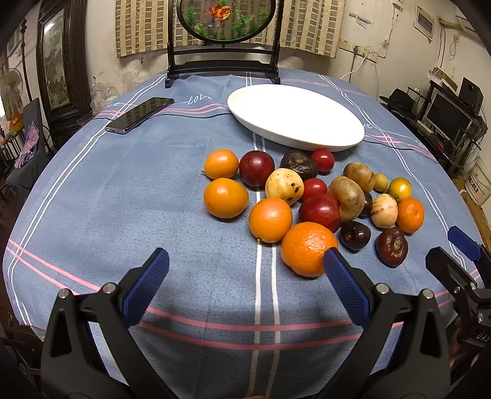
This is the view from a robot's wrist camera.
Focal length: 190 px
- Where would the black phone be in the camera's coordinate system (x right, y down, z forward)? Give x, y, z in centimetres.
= (-22.6, -15.2, 30.5)
